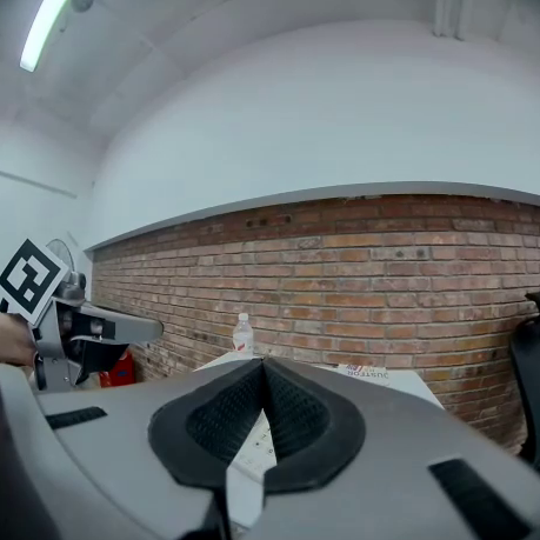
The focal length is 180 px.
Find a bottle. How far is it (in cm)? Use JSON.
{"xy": [244, 332], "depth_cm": 57.9}
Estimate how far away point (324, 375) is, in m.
0.087
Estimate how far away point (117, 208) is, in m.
1.257
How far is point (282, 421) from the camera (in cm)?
8.0
